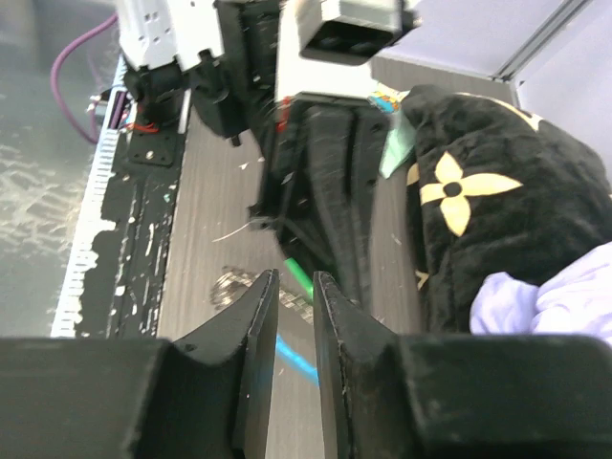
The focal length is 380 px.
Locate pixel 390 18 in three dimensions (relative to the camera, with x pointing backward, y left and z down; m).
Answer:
(-0.177, -0.043, -0.102)

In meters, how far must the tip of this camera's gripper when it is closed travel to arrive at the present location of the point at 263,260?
0.444

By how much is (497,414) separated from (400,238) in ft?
2.136

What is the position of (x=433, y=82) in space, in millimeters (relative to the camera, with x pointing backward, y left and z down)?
(-828, -295, -335)

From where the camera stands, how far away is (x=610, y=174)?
660mm

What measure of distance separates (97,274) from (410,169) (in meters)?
0.531

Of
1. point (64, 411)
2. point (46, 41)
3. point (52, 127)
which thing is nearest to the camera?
point (64, 411)

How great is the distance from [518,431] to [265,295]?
8.9cm

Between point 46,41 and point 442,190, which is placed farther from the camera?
point 46,41

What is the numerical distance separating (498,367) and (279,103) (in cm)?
19.7

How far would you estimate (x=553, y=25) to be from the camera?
0.787m

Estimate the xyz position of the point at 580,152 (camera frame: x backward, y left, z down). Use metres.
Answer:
(-0.562, -0.424, -0.123)

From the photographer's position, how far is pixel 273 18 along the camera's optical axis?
23.9 centimetres

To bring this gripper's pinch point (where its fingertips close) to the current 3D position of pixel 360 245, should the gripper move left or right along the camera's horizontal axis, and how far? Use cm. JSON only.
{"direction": "right", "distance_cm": 3.6}

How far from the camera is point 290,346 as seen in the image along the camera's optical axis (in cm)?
55.4

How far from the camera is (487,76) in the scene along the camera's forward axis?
912mm

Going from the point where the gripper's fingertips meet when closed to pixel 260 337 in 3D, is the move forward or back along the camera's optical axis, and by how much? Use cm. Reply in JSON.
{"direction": "back", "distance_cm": 6.7}

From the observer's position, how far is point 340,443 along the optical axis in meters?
0.068

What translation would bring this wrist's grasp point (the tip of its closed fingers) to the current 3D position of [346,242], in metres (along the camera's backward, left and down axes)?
(-0.061, -0.028, -0.013)

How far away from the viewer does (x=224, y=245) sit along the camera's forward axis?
58.4cm

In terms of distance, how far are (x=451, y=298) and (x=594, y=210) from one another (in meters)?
0.219

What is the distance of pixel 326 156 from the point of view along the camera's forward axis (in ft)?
0.675

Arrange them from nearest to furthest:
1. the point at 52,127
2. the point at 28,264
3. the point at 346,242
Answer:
the point at 346,242 → the point at 28,264 → the point at 52,127

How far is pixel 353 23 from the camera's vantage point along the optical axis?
17.2 centimetres

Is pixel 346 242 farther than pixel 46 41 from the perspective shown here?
No

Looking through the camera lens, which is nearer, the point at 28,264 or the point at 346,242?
the point at 346,242

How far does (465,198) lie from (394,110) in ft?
0.891
